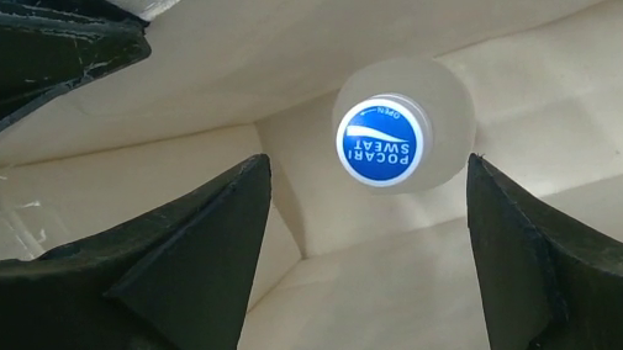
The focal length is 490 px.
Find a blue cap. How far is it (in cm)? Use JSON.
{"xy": [380, 139], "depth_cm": 15.7}
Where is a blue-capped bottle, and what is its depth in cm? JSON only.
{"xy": [402, 113], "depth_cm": 15.6}
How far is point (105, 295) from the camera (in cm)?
6.3
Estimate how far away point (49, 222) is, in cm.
17.5
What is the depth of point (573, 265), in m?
0.07
